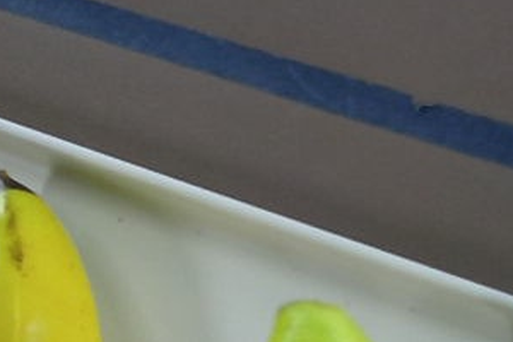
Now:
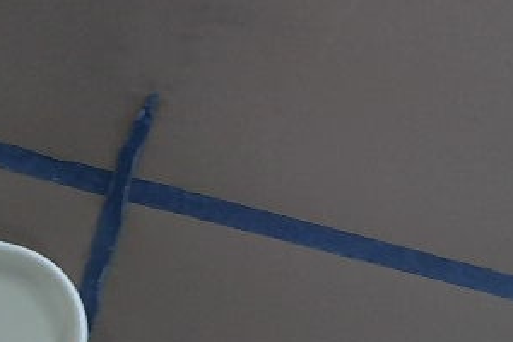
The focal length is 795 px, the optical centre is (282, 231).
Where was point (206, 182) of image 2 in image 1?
out of view
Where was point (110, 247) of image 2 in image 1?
out of view
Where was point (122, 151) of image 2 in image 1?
out of view
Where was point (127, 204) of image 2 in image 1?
out of view
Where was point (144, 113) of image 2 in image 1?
out of view
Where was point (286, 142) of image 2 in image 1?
out of view
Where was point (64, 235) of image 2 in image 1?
out of view
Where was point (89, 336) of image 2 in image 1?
out of view
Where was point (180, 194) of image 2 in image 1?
out of view
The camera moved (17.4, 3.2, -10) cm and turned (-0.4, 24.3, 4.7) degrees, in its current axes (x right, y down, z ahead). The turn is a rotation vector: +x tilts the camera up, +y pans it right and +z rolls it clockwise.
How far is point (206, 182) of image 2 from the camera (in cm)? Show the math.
In image 1: out of view, so can't triangulate
Depth ≈ 31.6 cm
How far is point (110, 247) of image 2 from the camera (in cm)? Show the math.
In image 1: out of view, so can't triangulate
Depth ≈ 30.8 cm
